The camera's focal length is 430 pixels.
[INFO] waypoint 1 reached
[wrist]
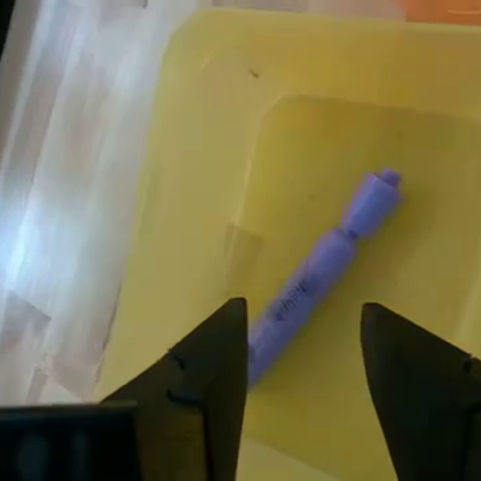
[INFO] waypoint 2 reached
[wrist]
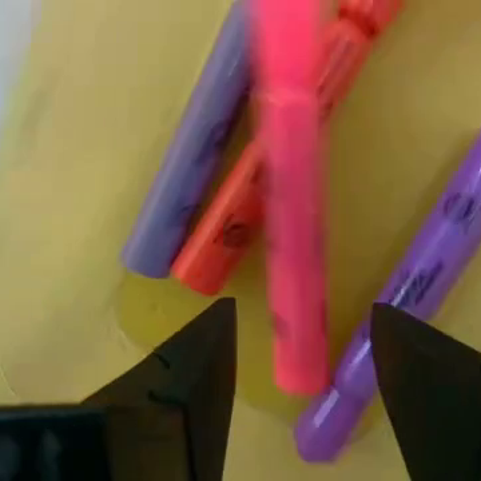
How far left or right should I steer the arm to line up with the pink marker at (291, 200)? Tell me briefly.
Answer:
From here, 0.5 cm to the left.
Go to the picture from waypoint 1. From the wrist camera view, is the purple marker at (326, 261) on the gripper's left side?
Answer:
Nope.
